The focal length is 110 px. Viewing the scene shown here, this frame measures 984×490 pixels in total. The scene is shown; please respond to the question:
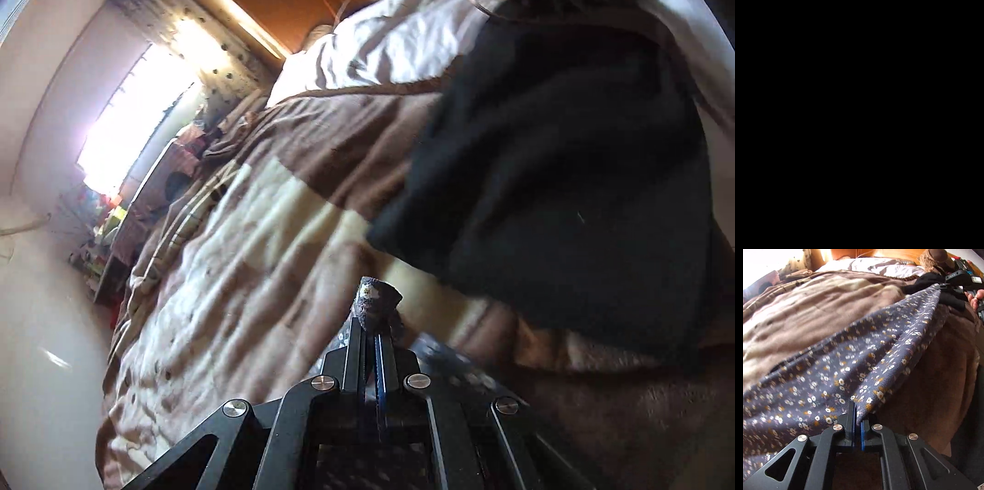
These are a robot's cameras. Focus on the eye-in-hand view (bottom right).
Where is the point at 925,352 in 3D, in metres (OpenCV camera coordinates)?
(0.108, -0.030, 0.174)

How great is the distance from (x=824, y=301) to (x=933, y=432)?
0.470 meters

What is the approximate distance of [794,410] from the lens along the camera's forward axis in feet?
0.430

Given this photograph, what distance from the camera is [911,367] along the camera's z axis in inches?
5.99

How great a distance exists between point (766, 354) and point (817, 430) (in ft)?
0.806

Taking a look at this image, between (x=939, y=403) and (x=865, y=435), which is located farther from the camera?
(x=939, y=403)

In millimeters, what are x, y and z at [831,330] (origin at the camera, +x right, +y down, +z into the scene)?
(-71, -88, 240)

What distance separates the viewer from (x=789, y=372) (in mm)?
167

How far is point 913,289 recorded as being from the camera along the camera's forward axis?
0.348m

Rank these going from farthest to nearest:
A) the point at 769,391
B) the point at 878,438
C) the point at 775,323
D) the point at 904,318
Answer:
1. the point at 775,323
2. the point at 904,318
3. the point at 769,391
4. the point at 878,438

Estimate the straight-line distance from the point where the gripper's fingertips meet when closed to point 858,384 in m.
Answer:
0.031

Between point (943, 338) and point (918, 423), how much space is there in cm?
18.3

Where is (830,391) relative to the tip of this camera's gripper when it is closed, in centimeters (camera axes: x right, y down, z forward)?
(-3.5, -1.2, 1.6)

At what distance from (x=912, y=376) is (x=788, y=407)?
0.187 m

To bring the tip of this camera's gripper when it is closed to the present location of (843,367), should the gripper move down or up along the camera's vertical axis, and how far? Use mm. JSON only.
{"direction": "up", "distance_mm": 44}

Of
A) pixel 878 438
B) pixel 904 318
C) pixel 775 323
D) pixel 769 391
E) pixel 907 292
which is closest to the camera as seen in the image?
pixel 878 438

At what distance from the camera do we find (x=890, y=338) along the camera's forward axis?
18.2 cm

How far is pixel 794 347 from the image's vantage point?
0.218 metres

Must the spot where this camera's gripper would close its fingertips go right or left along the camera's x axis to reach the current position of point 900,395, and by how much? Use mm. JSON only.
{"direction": "right", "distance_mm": 56}

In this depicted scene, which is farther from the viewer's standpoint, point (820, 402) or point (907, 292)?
point (907, 292)

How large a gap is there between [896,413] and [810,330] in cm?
25.3

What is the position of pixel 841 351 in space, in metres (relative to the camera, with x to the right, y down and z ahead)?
(-0.036, -0.031, 0.189)

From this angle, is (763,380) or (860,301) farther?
(860,301)

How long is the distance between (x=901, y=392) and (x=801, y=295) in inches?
23.06

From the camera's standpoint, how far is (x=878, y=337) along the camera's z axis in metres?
0.190

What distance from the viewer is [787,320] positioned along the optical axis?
0.292 metres

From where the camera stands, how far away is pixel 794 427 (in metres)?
0.113
